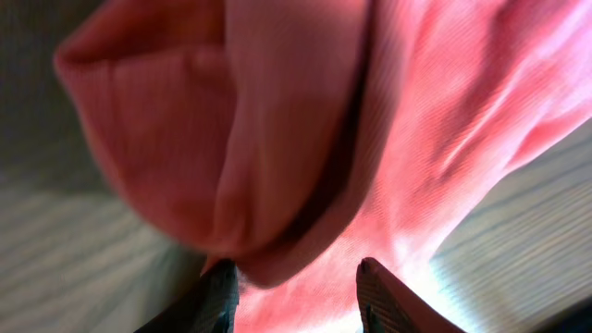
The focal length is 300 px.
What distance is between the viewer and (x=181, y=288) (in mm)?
133

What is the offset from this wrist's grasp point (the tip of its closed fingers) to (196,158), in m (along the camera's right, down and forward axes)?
(-0.035, -0.037, 0.009)

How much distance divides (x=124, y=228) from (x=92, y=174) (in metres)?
0.024

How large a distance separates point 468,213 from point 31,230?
0.187m

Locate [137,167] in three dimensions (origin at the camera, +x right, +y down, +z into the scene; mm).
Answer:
(-55, 0, 103)

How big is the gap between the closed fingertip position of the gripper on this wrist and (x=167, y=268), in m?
0.064

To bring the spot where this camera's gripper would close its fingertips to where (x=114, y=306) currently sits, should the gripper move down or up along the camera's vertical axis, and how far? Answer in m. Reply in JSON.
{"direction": "down", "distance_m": 0.027}

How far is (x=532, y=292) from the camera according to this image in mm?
185

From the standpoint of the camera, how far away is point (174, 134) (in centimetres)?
10.1

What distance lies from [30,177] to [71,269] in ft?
0.135

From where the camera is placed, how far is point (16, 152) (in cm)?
9.8

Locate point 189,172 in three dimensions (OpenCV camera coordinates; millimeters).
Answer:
(-38, 2, 106)

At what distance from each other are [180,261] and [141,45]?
0.085m

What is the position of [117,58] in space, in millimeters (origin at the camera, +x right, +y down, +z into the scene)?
(-56, -33, 92)

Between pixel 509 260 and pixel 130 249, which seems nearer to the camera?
pixel 130 249

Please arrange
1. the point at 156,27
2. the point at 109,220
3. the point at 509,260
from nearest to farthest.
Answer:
1. the point at 156,27
2. the point at 109,220
3. the point at 509,260

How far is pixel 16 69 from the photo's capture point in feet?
0.293

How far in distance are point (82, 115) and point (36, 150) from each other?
0.023 meters

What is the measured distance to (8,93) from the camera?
0.300 feet

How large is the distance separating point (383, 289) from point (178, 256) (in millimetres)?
91

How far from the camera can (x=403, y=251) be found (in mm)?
141

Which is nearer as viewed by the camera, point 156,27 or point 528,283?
point 156,27

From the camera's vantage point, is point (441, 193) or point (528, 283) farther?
point (528, 283)

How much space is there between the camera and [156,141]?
101mm

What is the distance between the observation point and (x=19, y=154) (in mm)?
99

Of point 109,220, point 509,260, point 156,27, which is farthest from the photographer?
point 509,260

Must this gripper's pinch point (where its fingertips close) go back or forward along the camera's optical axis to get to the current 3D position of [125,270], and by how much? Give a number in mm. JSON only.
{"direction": "forward", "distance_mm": 29}
